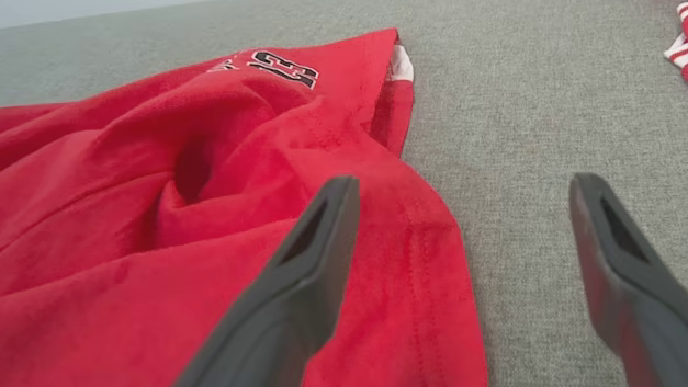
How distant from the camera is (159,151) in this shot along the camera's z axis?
232 millimetres

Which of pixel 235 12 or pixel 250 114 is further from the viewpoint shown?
pixel 235 12

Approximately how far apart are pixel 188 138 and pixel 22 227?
6.3 centimetres

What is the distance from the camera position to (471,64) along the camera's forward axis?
263 mm

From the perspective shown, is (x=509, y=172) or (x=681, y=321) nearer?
(x=681, y=321)

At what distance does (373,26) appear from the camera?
0.33 m

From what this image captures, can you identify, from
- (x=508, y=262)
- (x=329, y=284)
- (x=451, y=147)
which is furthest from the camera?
(x=451, y=147)

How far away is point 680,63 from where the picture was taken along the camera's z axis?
0.21 meters

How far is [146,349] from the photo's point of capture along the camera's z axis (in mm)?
187

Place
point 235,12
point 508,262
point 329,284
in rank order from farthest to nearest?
point 235,12 → point 508,262 → point 329,284

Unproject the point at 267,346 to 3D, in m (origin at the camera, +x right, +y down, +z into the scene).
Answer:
(-0.010, 0.021, 0.078)

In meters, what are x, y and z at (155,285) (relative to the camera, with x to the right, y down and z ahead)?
(-0.059, 0.029, 0.194)

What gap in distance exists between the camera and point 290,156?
20.9 cm

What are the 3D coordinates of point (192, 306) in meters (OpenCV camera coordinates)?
(-0.046, 0.036, 0.188)

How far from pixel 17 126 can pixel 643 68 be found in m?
0.28

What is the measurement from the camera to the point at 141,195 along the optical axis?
0.22m

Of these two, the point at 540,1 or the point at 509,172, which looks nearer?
the point at 509,172

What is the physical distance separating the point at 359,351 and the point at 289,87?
126 mm

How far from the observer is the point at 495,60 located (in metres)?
0.26

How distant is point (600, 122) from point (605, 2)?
112mm

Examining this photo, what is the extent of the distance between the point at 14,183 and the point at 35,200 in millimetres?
21

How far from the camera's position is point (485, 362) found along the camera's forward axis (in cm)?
15.7

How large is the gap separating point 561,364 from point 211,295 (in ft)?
0.37
